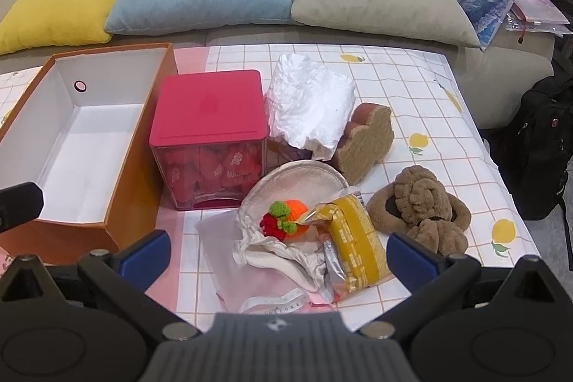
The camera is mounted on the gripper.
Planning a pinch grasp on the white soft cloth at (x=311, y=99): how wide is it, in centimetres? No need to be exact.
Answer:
That'd be about 10 cm.
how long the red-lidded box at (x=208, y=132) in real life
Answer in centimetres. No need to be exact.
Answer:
I'd put the red-lidded box at (x=208, y=132) at 16 cm.
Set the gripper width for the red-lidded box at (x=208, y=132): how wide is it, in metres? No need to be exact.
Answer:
I'd put it at 0.12 m.
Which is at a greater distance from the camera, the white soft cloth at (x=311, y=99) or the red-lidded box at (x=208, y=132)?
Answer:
That's the white soft cloth.
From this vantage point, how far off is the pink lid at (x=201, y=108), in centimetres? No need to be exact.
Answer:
The pink lid at (x=201, y=108) sits about 35 cm away.
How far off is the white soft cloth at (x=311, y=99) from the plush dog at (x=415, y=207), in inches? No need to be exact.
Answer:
Looks like 7 in.
